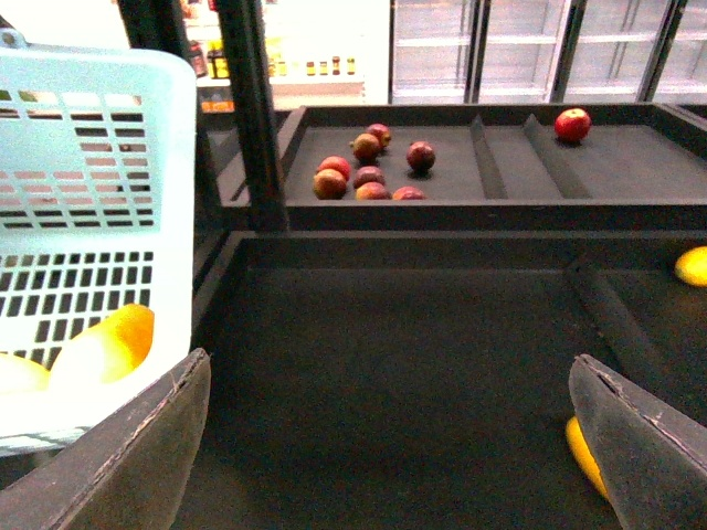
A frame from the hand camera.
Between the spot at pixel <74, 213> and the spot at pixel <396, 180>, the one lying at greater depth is the spot at pixel <396, 180>.
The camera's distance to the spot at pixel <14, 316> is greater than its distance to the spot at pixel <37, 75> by 8.7 cm.
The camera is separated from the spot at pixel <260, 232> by 75.5 cm.
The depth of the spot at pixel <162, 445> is 7.9 cm.
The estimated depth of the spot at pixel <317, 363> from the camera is 65.1 cm.
